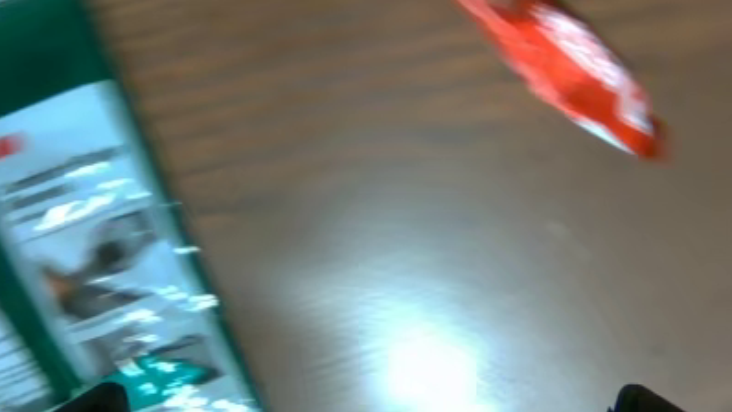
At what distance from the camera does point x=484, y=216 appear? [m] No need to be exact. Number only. 0.26
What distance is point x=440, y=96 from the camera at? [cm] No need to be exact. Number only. 25
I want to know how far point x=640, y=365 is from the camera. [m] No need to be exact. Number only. 0.29
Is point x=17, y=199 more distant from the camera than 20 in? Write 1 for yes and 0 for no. 0
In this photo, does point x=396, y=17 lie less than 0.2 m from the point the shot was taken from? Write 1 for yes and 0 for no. 0
